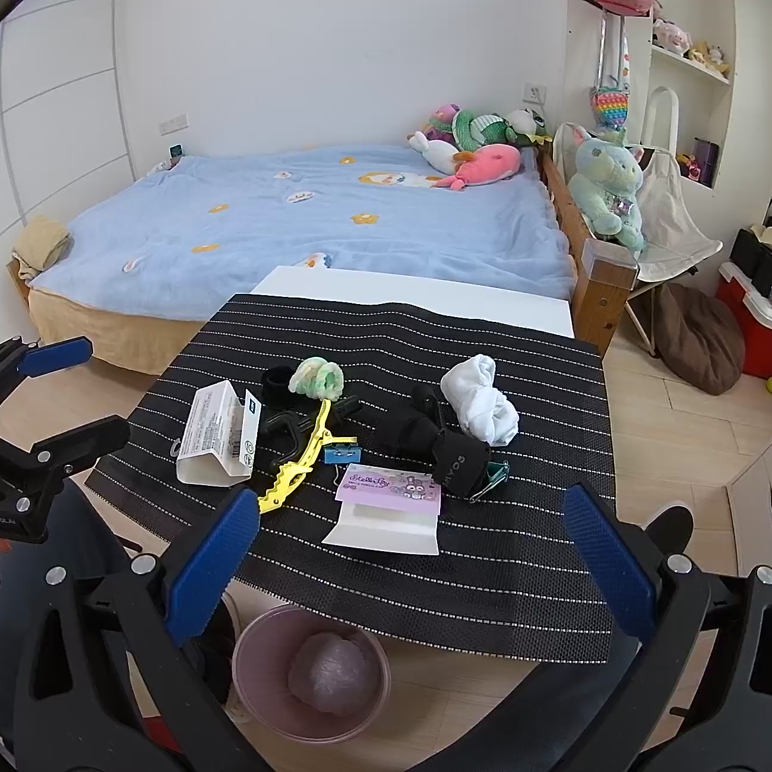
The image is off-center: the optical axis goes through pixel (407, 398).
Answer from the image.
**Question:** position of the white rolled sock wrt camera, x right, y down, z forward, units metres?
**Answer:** (0.051, 0.011, 0.248)

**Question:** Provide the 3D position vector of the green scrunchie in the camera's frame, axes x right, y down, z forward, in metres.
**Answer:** (-0.071, -0.006, 0.277)

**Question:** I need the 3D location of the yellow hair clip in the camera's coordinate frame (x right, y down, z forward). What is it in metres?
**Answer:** (-0.073, 0.055, 0.234)

